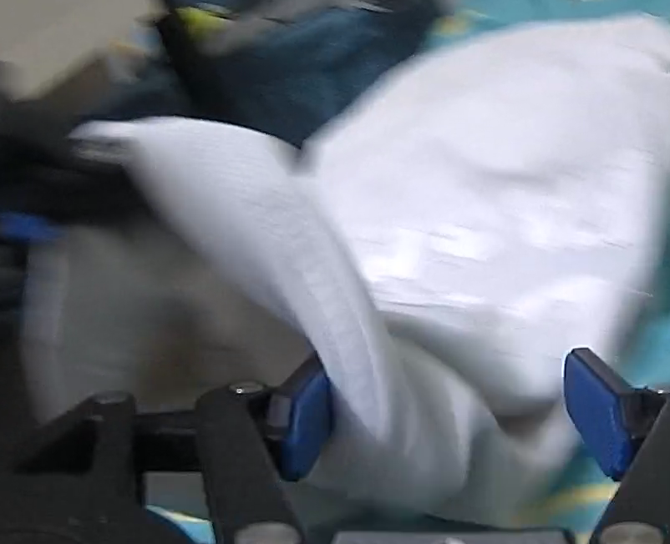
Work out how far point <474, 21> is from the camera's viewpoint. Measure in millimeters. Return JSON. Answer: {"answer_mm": 795}
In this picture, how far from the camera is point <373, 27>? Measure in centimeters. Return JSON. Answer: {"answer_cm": 102.8}
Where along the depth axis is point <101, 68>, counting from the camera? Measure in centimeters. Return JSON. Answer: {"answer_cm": 74.2}
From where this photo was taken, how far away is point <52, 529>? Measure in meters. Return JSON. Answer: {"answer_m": 0.059}
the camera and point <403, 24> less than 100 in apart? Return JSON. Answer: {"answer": true}
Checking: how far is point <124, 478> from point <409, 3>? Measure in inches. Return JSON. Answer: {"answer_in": 44.5}
